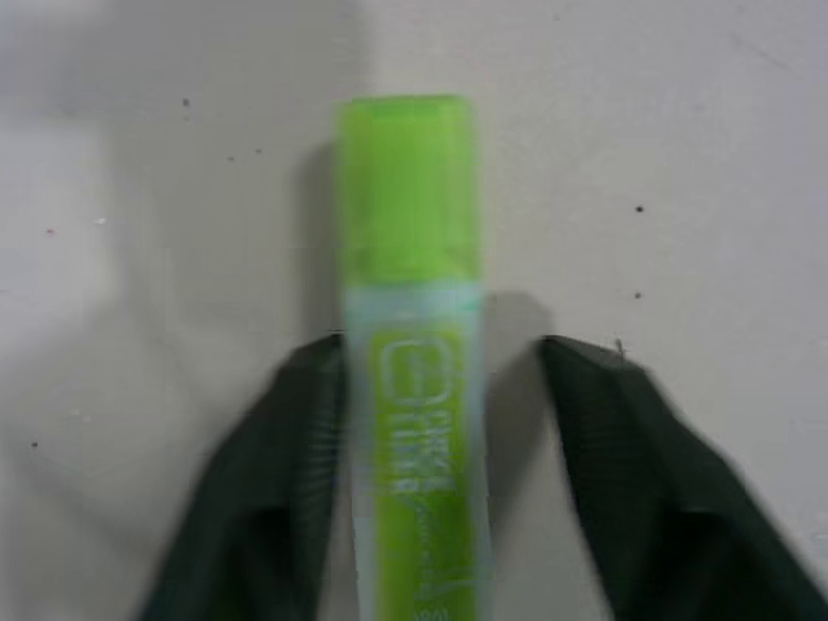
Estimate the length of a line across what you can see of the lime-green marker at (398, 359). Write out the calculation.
Real size ≈ 2.3 cm
Opposite edges: (349, 362), (481, 356)
Apparent size = √((481 − 349)² + (362 − 356)²) = 132 px
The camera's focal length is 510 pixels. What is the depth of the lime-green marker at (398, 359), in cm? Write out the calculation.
Distance = focal length × real size / apparent size = 510 × 2.3 / 132 = 8.9 cm
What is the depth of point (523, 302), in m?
0.096
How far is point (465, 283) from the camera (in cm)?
9.0
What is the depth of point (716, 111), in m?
0.097
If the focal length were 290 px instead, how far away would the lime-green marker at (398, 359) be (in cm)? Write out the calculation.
Distance = focal length × real size / apparent size = 290 × 2.3 / 132 = 5.1 cm
